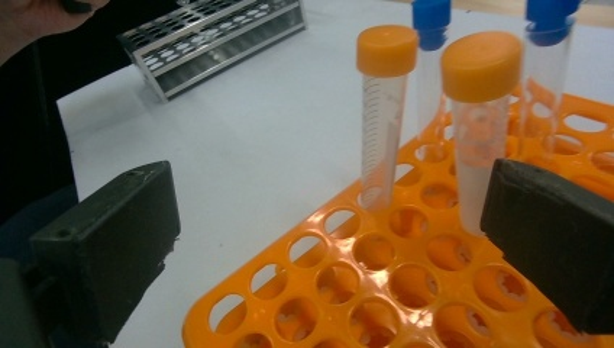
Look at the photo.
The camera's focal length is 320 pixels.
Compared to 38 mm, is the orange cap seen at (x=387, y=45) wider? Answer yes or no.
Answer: No
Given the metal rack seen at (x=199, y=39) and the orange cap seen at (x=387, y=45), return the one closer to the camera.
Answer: The orange cap
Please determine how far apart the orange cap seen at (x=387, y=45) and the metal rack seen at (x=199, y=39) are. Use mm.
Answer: 380 mm
